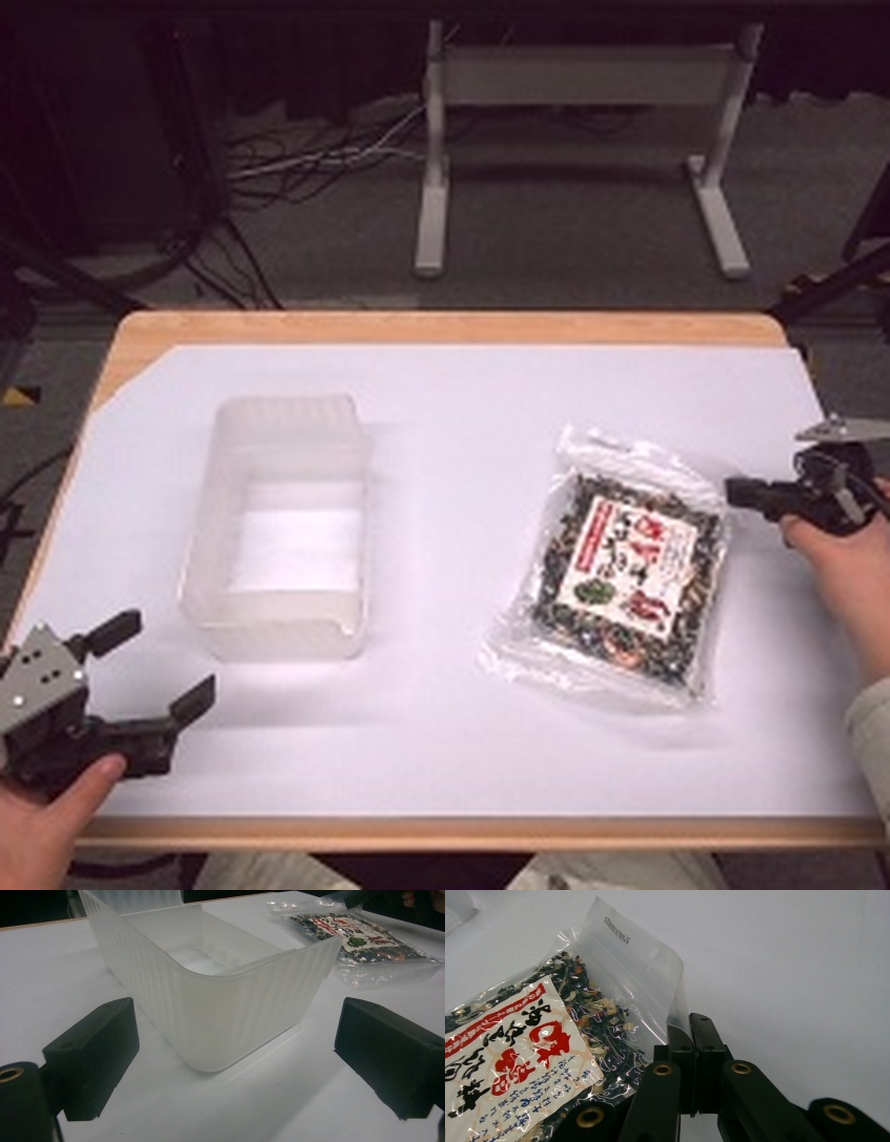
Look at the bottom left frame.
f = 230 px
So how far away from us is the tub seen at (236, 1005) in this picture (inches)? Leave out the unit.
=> 4.9
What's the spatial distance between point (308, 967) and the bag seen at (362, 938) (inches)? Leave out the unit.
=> 11.4
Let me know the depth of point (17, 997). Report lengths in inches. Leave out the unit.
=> 8.9
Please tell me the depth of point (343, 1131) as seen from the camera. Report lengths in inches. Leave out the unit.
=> 5.8
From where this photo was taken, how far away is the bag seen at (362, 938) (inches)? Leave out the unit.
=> 14.5
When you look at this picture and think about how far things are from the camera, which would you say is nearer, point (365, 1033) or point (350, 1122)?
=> point (365, 1033)
